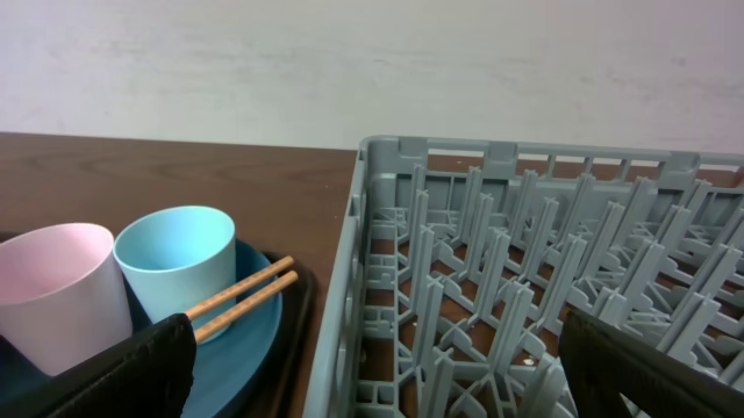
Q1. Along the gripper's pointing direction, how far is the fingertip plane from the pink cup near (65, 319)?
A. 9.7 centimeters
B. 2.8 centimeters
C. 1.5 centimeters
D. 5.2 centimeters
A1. A

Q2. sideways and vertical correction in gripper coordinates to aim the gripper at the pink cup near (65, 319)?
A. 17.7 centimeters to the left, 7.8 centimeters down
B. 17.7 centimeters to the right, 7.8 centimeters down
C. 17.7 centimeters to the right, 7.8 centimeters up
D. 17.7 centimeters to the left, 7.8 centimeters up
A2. A

